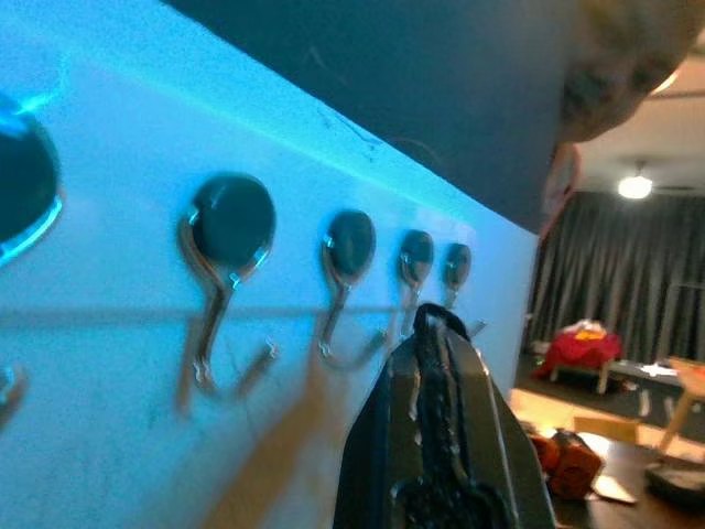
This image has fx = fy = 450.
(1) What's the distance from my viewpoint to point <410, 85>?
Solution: about 6.3 inches
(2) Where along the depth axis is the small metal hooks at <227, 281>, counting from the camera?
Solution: about 3.5 inches
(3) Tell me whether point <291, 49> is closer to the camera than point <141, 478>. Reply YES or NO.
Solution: NO
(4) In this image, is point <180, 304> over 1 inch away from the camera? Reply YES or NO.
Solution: YES
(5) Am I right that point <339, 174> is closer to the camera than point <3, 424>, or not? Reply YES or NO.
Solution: NO
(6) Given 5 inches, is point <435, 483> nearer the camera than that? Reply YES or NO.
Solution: YES
